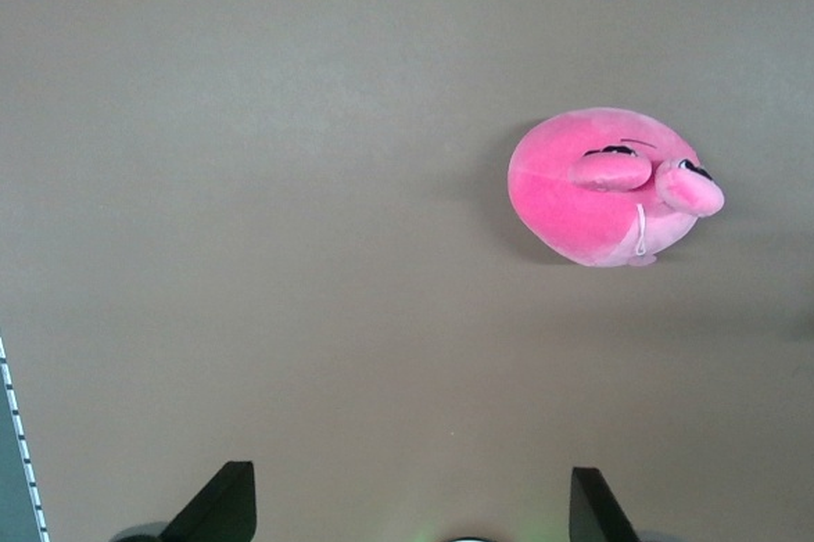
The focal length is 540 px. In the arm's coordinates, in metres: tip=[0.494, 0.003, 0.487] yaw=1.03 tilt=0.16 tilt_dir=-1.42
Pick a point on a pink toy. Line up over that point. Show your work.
Pink toy: pixel (608, 186)
Spot straight below the gripper: (488, 273)
Gap right in the image: about 0.104 m
Gap up in the image: about 0.097 m
Image right, in the arm's axes = (cos(yaw), sin(yaw)) = (cos(1.03), sin(1.03)) = (0.515, 0.857)
Image up, in the arm's axes = (-sin(yaw), cos(yaw)) = (-0.857, 0.515)
Move = gap right * image right + gap up * image up = 0.104 * (0.515, 0.857) + 0.097 * (-0.857, 0.515) = (-0.030, 0.139) m
Goal = tip + move = (0.494, 0.003) + (-0.030, 0.139) = (0.464, 0.142) m
Distance to move = sqrt((-0.030)^2 + 0.139^2) = 0.142 m
Already lined up (within 0.02 m)? 0.142 >= 0.02, so no
